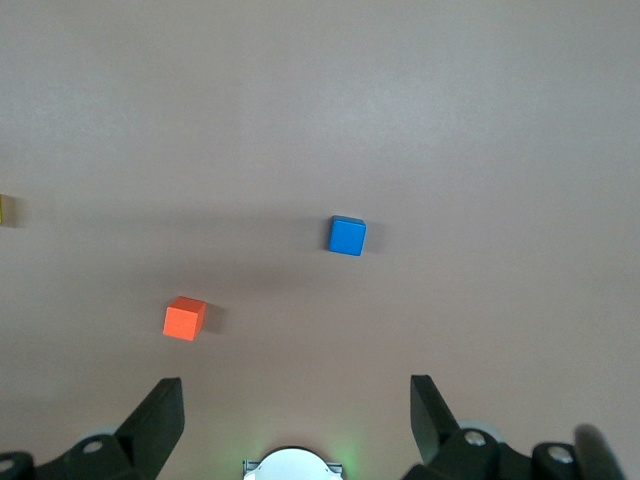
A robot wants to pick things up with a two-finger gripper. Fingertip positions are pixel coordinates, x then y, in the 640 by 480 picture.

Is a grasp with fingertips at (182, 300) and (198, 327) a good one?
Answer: No

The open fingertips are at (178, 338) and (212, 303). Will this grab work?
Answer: Yes

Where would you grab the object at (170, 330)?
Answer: [[164, 309], [209, 326]]

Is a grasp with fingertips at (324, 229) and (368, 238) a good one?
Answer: Yes

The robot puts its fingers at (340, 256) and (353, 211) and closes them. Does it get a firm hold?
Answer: Yes

